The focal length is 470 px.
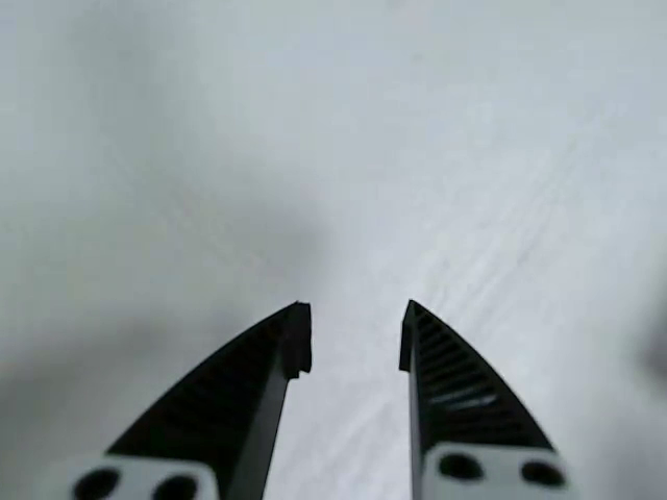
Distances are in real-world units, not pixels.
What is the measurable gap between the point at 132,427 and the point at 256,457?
0.024 metres

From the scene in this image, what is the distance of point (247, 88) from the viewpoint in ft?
0.663

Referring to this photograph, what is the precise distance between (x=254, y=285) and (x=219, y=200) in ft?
0.122

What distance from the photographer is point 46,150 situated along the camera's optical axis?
0.183 metres

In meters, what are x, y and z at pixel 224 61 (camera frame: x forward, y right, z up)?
(0.205, -0.048, 0.081)

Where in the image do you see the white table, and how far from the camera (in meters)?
(491,135), 0.209 meters

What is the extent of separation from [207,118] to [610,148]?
179 mm

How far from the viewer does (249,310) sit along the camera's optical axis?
17.2 centimetres

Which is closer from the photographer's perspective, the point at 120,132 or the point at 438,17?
the point at 120,132

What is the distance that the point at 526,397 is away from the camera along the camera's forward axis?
0.175 m

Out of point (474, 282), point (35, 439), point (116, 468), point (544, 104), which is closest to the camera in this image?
point (116, 468)

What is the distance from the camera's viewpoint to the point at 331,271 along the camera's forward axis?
181mm

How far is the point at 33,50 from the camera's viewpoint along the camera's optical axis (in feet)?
0.644

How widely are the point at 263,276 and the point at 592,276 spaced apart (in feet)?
0.438

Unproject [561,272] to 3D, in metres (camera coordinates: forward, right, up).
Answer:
(0.192, 0.093, -0.010)

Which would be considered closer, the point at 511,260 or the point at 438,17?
the point at 511,260

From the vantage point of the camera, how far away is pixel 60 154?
183mm

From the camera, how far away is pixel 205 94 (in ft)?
0.652
